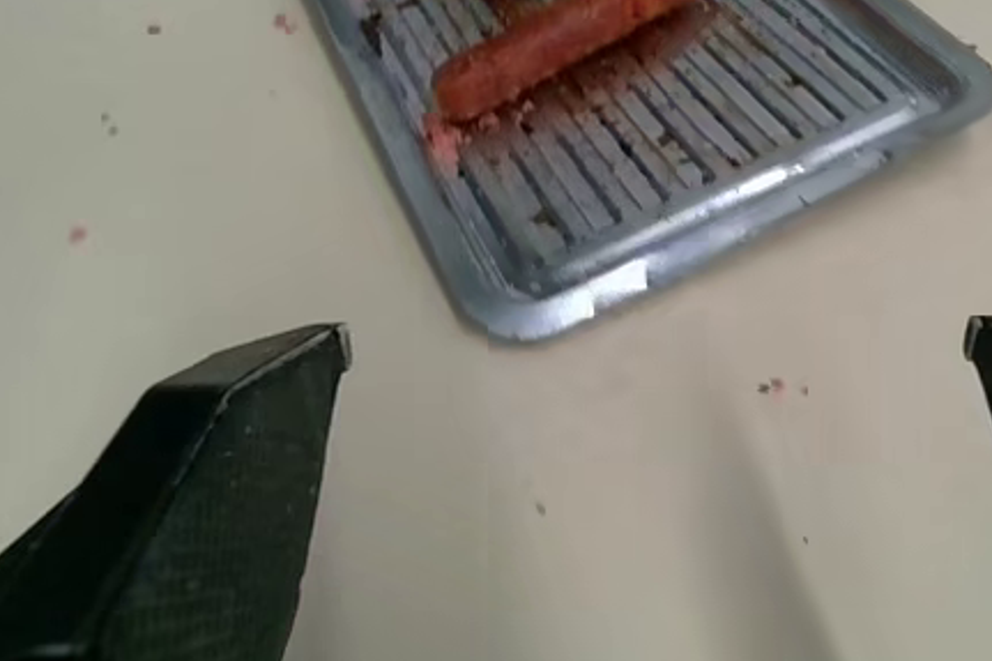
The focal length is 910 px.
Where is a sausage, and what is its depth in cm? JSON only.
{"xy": [581, 24], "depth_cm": 24.8}
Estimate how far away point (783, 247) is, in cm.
21.6
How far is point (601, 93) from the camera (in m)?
0.250
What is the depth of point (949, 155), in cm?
23.1
